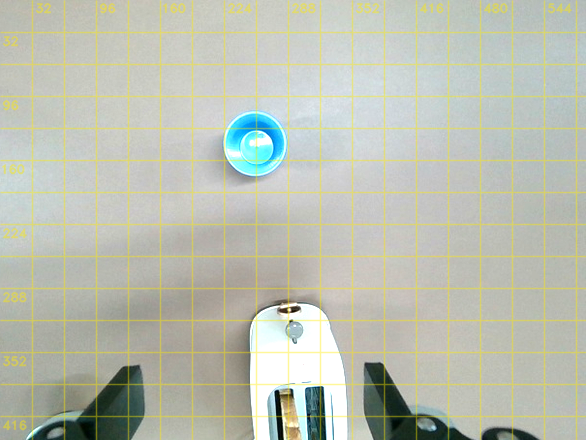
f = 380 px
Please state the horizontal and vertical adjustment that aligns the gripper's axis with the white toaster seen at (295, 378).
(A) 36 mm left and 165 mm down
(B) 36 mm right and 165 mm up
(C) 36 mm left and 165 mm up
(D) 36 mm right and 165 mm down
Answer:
D
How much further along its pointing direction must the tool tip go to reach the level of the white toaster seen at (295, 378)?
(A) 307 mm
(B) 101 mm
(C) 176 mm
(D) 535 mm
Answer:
A
